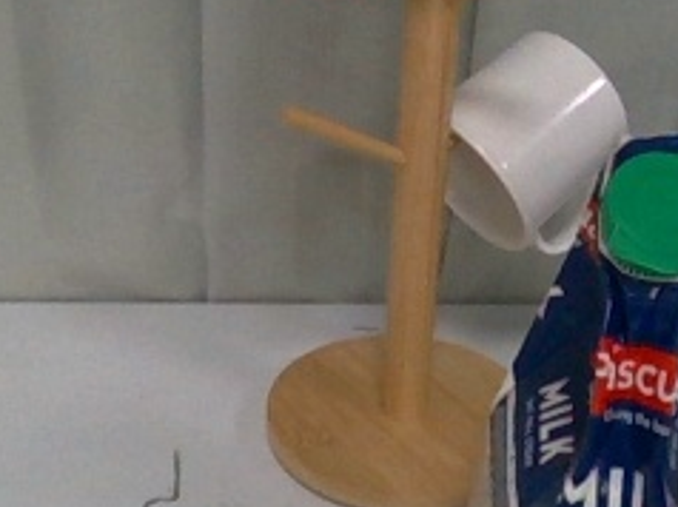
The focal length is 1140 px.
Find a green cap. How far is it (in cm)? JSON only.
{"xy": [665, 206], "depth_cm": 27.3}
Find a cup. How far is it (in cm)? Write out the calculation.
Pixel: (539, 121)
Opposite edges: (479, 235), (576, 45)
Size in the image = sqrt((576 - 479)^2 + (235 - 45)^2) = 213 px
Actual size: about 9.1 cm
Depth = focal length * actual size / size in the image = 1140 * 9.1 / 213 = 48.7 cm
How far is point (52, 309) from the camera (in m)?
0.618
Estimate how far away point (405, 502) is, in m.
0.469
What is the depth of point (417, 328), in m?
0.484
